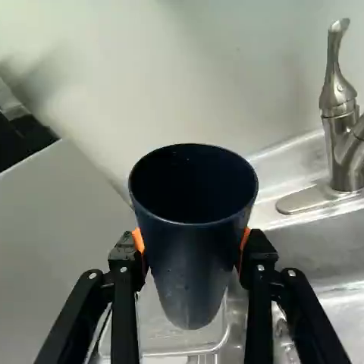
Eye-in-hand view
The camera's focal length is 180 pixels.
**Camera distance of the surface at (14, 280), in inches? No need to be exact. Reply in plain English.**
From where the picture was taken, the surface at (14, 280) is about 10 inches away.

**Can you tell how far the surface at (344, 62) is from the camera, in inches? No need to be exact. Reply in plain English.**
Looking through the camera, the surface at (344, 62) is about 13 inches away.

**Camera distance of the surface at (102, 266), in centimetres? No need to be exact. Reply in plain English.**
In this image, the depth of the surface at (102, 266) is roughly 37 centimetres.

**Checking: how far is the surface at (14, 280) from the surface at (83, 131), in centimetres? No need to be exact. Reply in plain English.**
The distance separating the surface at (14, 280) and the surface at (83, 131) is roughly 35 centimetres.

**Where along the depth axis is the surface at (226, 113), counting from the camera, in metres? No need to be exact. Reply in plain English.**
In camera coordinates, the surface at (226, 113) has a depth of 0.40 metres.

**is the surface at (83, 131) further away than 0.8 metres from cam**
no

